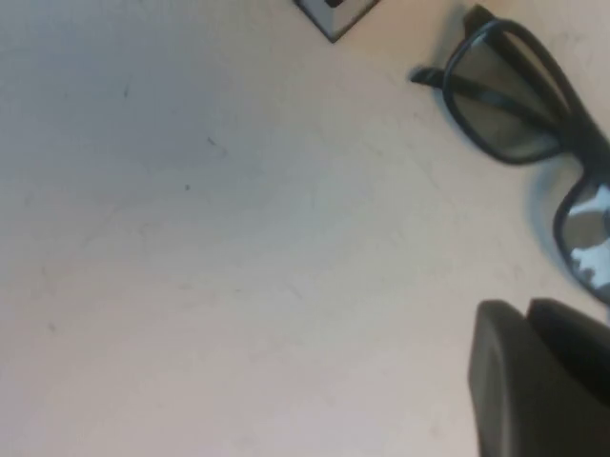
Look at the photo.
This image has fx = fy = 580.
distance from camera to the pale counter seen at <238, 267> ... 27.9 cm.
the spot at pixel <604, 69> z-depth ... 27.3 cm.
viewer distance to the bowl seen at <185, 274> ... Not visible.
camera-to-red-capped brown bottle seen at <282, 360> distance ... Red-capped brown bottle not found.
